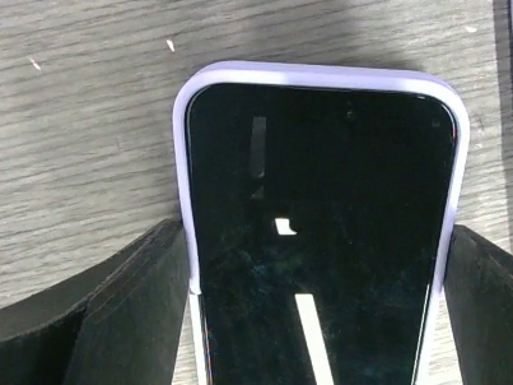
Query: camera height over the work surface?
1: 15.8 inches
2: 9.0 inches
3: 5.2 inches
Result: 3
